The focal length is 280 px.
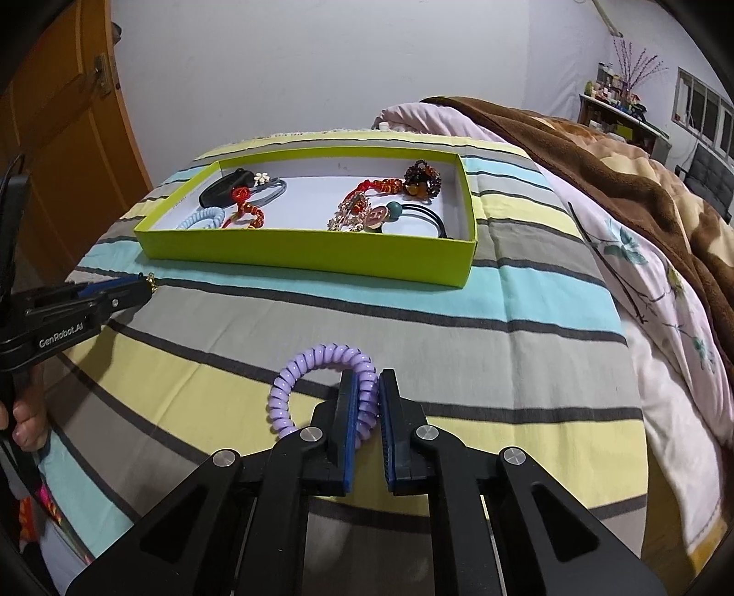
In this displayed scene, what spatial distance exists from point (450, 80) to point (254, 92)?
96.8cm

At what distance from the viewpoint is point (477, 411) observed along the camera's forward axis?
0.11 metres

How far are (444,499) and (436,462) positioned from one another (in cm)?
1.4

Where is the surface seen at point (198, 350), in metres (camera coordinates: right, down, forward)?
(-0.098, 0.025, 0.144)

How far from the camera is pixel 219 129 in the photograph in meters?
0.97

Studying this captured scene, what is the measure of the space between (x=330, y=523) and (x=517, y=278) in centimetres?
17.1

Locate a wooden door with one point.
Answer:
(59,136)

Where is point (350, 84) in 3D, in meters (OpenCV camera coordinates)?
(-0.067, -1.024, 0.995)

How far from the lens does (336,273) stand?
17.6cm

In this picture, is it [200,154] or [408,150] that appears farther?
[200,154]

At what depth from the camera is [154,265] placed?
7.95 inches

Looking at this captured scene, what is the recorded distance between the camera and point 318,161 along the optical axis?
265 millimetres

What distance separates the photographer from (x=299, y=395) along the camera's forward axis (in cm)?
12.6

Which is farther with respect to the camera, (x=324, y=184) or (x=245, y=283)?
(x=324, y=184)

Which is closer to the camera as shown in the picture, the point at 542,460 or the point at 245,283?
the point at 542,460

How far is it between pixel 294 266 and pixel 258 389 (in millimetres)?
84

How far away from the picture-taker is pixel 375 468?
10.3 cm

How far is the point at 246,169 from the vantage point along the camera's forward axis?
0.28 meters

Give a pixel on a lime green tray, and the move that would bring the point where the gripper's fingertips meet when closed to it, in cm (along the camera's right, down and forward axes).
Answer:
(320, 249), offset (-2.7, -7.1, 3.2)

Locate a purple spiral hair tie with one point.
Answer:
[302, 371]

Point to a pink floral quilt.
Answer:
(642,256)
